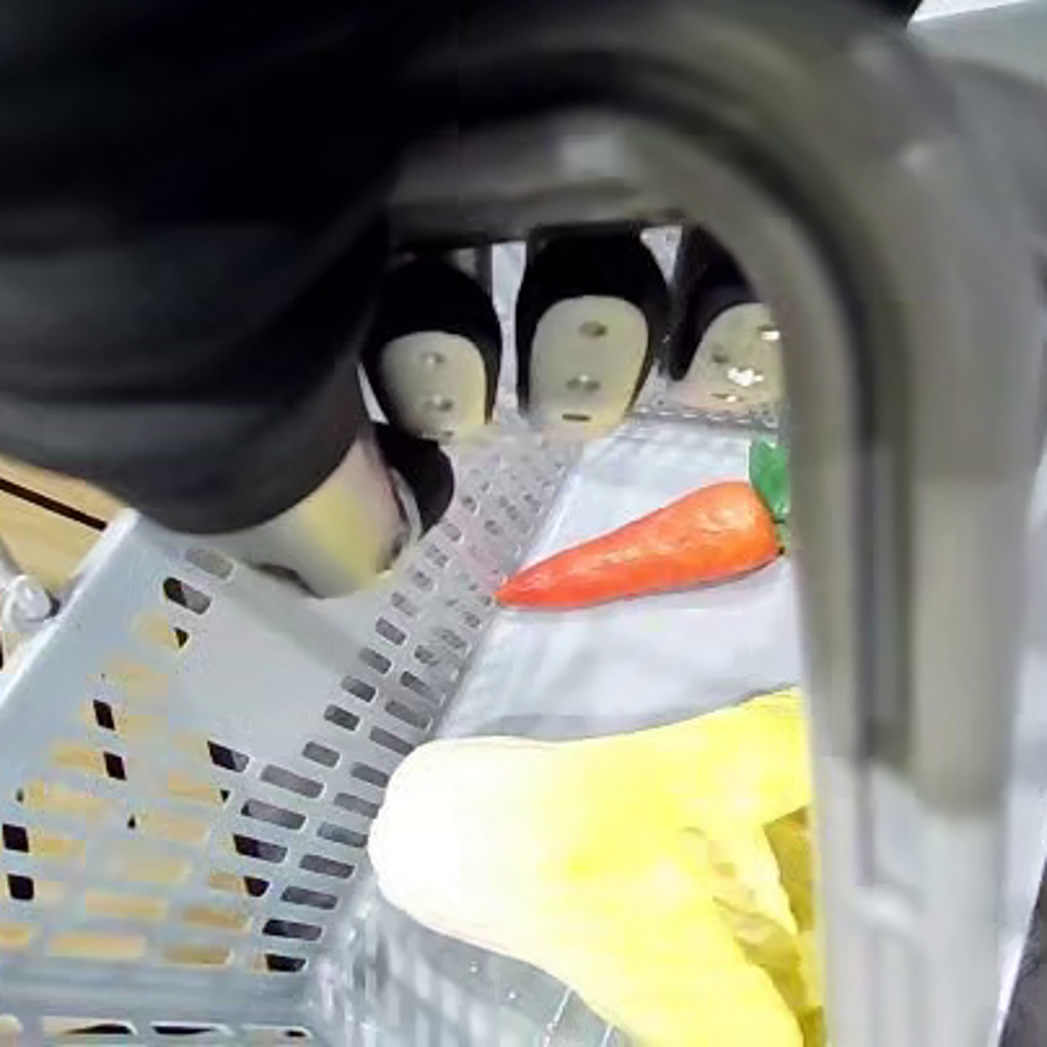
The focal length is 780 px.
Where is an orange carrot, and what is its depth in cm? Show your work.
Pixel: (713, 535)
Opposite edges: (536, 605), (767, 513)
Size in pixels = √((767 - 536)² + (605 - 513)²) = 249 px
Physical size ≈ 11.3 cm
Depth = focal length · physical size / size in pixels = 780 · 11.3 / 249 = 35.4 cm
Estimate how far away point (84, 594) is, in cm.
25.9
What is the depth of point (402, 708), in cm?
35.5
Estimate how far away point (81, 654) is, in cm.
26.0
